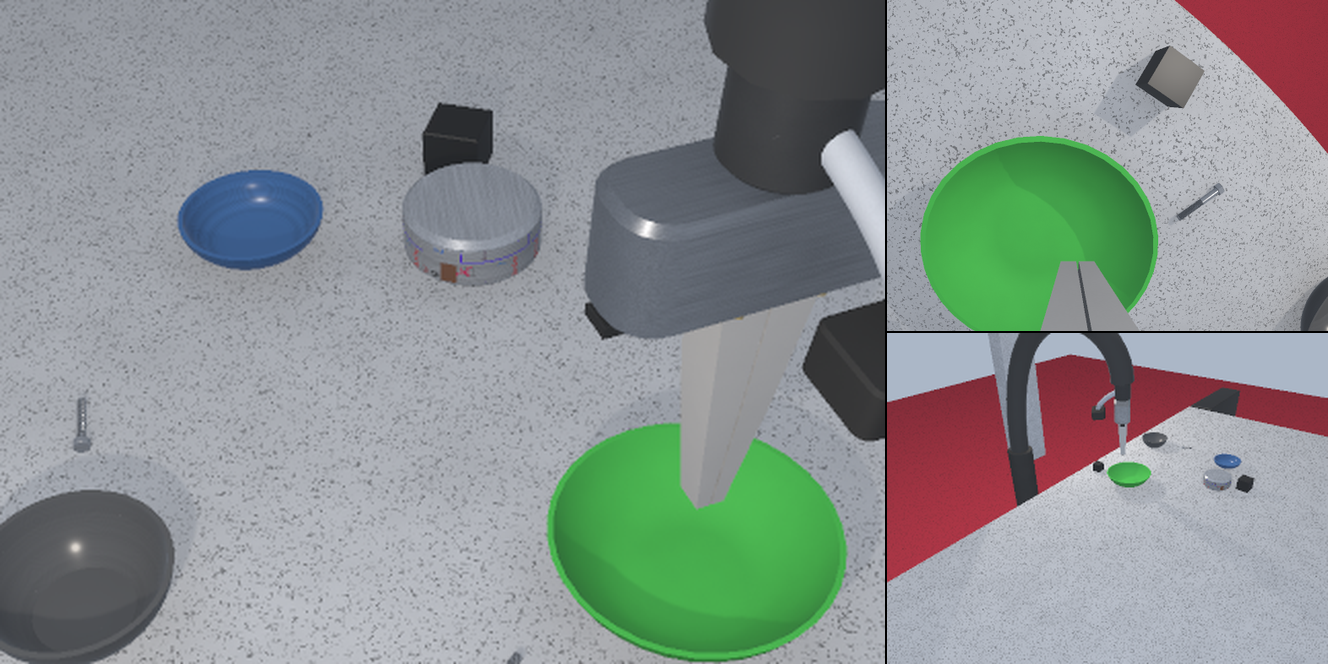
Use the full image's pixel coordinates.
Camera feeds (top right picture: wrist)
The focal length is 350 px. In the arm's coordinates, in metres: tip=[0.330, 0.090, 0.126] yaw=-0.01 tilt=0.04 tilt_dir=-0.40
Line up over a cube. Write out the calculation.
Cube: pixel (1170, 77)
Spot straight below the gripper: (1062, 207)
Offset right in the image ~ 0.058 m
Offset up in the image ~ 0.083 m
Image right, in the arm's axes = (cos(yaw), sin(yaw)) = (cos(-0.01), sin(-0.01)) = (1.000, -0.010)
Image up, in the arm's axes = (-sin(yaw), cos(yaw)) = (0.010, 1.000)
Move = offset right * image right + offset up * image up = 0.058 * (1.000, -0.010) + 0.083 * (0.010, 1.000) = (0.059, 0.082) m
Target = tip + move = (0.330, 0.090) + (0.059, 0.082) = (0.389, 0.172) m
Distance to move = sqrt(0.059**2 + 0.082**2) = 0.101 m
Lined up already (within 0.02 m)? 0.101 >= 0.02, so no
